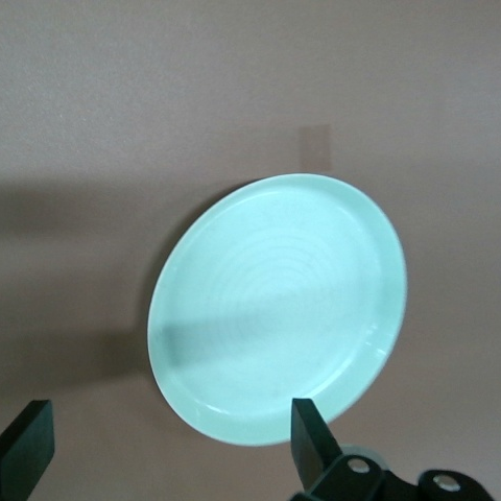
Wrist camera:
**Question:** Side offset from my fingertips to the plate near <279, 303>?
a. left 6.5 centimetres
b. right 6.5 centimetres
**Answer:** b. right 6.5 centimetres

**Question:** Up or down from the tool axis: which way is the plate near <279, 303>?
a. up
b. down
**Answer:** a. up

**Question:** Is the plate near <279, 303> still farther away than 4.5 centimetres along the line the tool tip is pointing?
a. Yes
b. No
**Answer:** a. Yes

